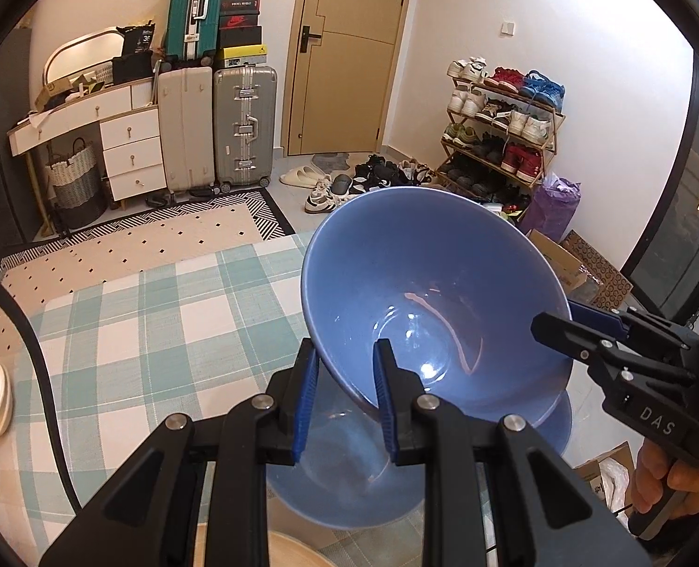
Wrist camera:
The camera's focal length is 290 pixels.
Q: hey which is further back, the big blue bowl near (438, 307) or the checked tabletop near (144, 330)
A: The checked tabletop
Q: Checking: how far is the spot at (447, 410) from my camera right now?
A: 7.4 centimeters
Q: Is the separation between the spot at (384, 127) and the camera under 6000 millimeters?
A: Yes
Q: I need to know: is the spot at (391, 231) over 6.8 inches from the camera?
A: Yes
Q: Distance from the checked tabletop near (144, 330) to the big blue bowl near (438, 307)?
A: 50.7 centimeters
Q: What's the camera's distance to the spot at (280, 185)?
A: 210.9 centimeters
